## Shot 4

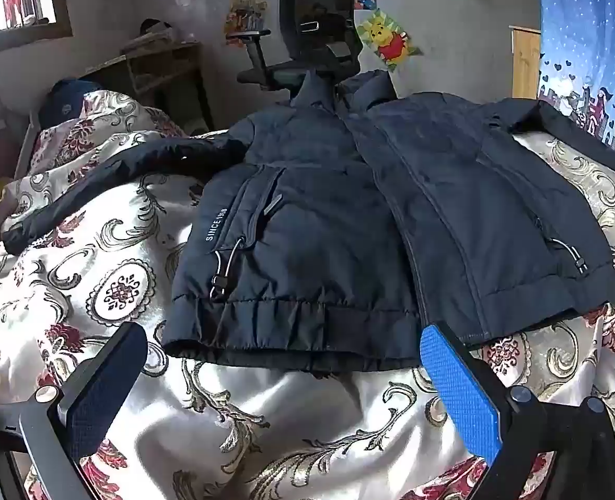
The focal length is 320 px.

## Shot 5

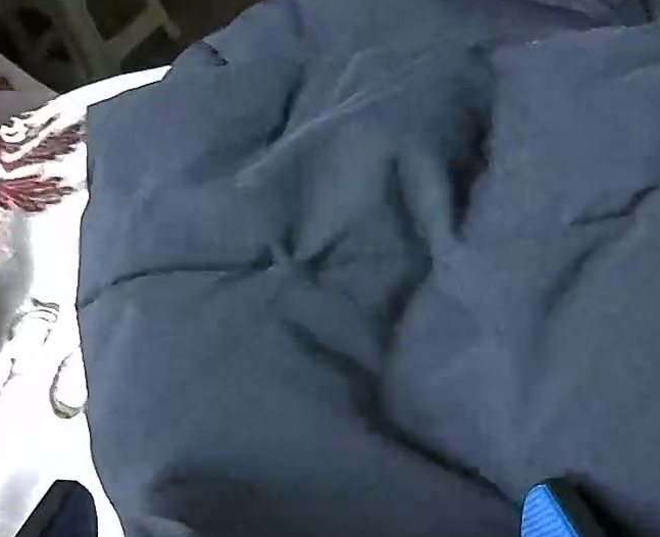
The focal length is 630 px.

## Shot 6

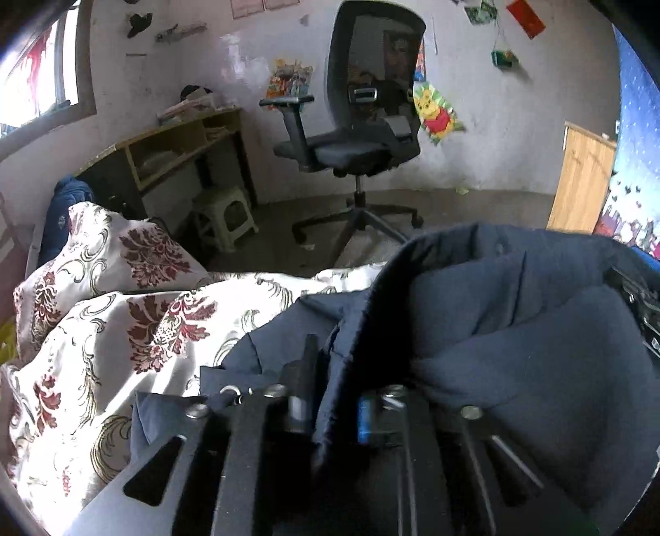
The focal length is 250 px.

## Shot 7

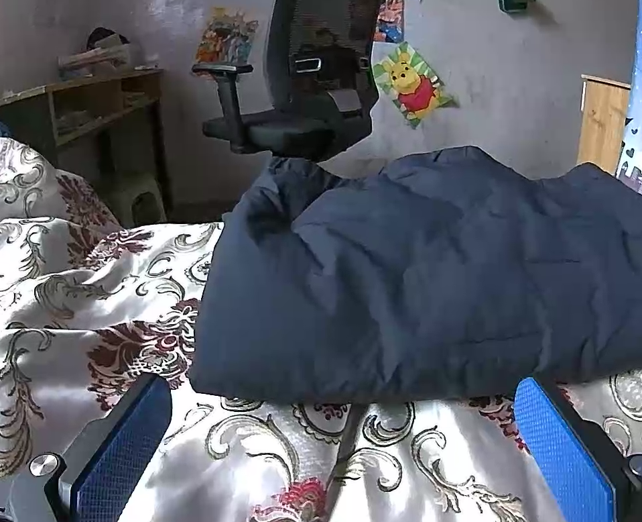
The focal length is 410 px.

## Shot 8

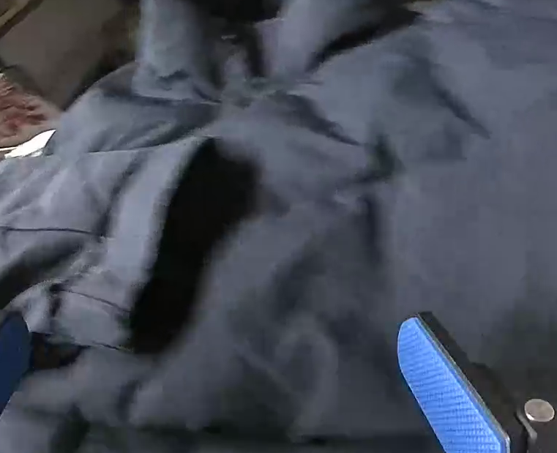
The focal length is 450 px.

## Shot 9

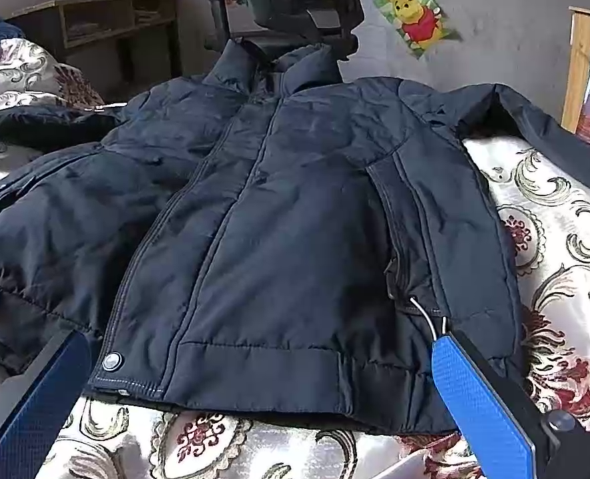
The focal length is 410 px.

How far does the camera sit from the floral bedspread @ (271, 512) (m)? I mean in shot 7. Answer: 0.236 meters
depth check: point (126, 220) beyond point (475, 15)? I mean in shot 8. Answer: no
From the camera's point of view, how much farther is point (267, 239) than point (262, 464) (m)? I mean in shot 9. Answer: 0.089 meters
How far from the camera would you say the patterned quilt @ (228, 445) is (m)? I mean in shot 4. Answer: 0.155 meters
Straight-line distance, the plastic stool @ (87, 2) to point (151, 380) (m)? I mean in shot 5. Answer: 1.227 meters
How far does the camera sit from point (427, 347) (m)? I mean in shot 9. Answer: 0.241 meters
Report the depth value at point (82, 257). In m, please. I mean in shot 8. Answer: 0.194 meters
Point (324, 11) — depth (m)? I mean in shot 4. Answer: 1.027 meters
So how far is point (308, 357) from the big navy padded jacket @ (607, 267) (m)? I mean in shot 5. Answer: 0.061 meters
